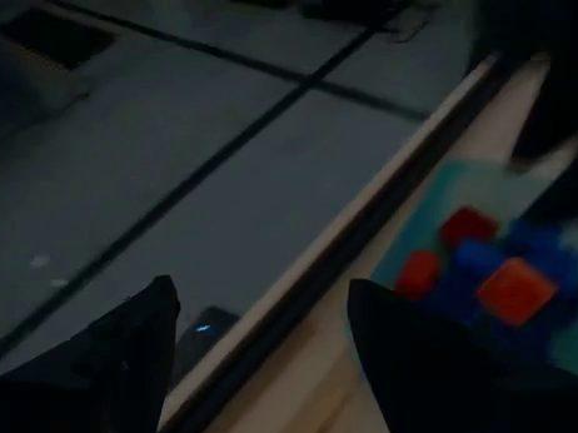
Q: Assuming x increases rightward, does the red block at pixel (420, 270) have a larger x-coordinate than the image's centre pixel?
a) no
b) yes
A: b
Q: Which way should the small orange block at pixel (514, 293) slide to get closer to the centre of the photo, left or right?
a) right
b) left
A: b
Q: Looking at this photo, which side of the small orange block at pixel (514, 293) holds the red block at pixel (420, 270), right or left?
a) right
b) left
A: b
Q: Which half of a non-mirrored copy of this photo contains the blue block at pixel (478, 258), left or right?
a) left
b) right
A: b
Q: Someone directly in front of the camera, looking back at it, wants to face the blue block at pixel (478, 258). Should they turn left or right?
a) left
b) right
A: a
